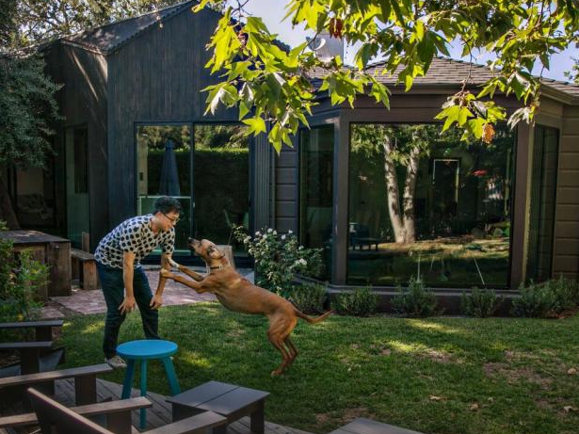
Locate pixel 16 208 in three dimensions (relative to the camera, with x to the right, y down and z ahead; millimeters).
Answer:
(-6438, -199, 14625)

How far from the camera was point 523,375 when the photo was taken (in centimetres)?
593

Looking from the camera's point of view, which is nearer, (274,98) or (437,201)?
(274,98)

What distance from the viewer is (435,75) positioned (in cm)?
926

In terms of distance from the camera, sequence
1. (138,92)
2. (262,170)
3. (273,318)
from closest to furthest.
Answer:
(273,318) < (262,170) < (138,92)

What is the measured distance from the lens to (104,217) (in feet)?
41.4

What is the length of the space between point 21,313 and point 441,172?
576 centimetres

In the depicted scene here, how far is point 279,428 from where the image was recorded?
4.42 m

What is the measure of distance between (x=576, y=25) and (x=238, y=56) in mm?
7960

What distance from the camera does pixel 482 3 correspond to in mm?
3776

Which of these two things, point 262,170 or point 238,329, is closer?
point 238,329

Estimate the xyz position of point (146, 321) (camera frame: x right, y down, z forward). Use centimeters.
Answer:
(-138, 101, 598)

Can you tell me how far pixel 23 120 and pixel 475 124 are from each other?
30.5 ft

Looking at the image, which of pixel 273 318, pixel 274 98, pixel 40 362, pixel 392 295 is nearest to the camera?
pixel 274 98

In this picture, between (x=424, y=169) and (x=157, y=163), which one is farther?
(x=157, y=163)

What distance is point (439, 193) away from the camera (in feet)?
29.3

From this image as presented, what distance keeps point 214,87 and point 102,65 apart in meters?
9.23

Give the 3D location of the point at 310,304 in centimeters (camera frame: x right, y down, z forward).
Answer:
(28, 121, 860)

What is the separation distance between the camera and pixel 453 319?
8193 mm

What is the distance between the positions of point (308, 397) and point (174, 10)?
367 inches

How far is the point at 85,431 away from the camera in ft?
7.46

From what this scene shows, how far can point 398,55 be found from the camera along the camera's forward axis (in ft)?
13.2

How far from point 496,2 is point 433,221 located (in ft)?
16.8
